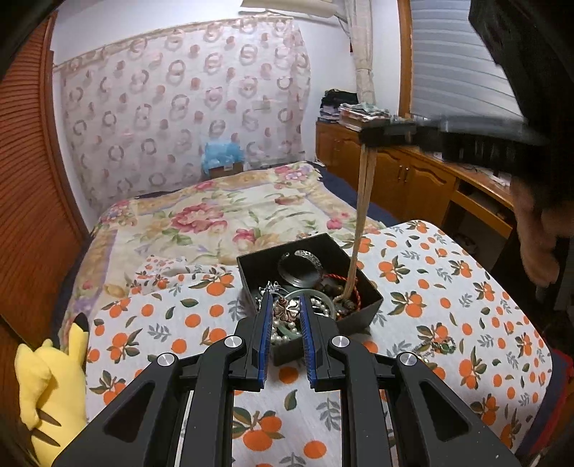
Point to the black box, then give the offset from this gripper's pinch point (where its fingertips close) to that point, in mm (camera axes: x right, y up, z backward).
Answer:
(362, 311), offset (78, -34, -78)

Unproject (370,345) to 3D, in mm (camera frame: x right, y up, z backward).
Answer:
(99, -119, -229)

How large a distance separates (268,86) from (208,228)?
153.4cm

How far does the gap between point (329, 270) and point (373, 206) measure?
33.79 inches

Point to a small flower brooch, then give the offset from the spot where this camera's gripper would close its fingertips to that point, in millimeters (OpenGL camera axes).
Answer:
(286,309), offset (-1, -40, -114)

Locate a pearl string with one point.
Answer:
[293,329]

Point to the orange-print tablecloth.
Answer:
(448,287)

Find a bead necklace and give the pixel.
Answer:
(362, 212)

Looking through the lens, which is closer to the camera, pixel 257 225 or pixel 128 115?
pixel 257 225

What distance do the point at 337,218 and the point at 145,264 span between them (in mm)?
821

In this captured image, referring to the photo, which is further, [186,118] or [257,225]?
[186,118]

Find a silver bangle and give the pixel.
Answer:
[305, 256]

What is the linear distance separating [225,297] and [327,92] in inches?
87.43

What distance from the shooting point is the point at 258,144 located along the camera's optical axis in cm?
191.7

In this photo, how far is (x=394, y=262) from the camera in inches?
13.23

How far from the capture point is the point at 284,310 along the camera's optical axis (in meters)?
0.244

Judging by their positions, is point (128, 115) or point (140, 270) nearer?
point (140, 270)

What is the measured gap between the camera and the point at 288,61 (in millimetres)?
1519

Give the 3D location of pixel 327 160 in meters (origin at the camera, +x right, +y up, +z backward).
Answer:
(0.416, 0.859, -2.130)

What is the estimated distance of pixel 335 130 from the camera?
1.826m

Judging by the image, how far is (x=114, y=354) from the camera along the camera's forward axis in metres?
0.198

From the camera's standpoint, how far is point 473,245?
115.9cm

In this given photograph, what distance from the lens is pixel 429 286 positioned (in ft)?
0.956
